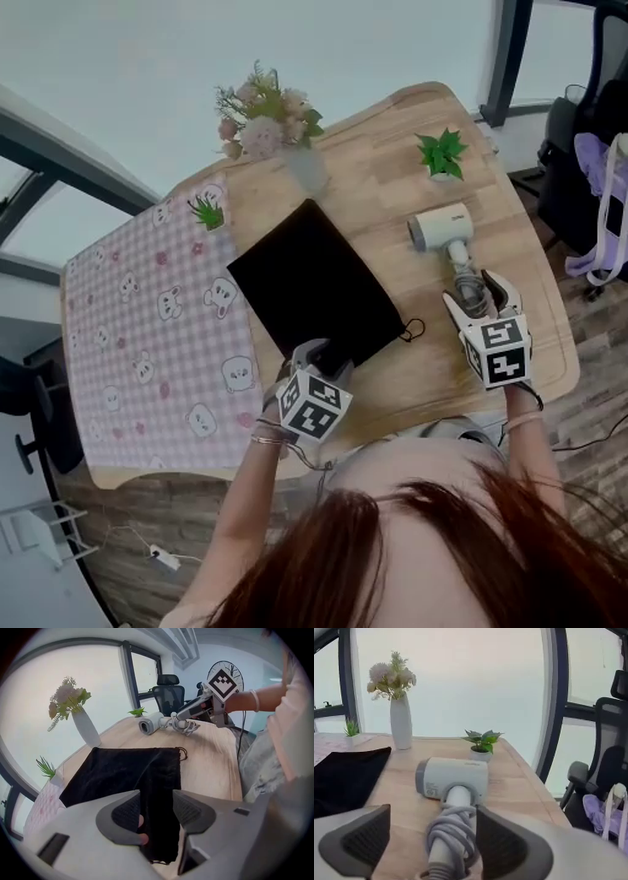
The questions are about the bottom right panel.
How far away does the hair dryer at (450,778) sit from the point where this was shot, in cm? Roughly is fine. Around 19 cm.
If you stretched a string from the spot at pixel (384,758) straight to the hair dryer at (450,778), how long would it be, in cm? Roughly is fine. They're about 26 cm apart.
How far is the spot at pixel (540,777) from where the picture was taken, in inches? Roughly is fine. The spot at pixel (540,777) sits about 41 in away.
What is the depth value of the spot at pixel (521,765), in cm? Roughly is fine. The spot at pixel (521,765) sits about 38 cm away.
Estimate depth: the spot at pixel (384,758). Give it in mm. Approximately 322 mm.
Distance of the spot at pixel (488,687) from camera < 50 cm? No
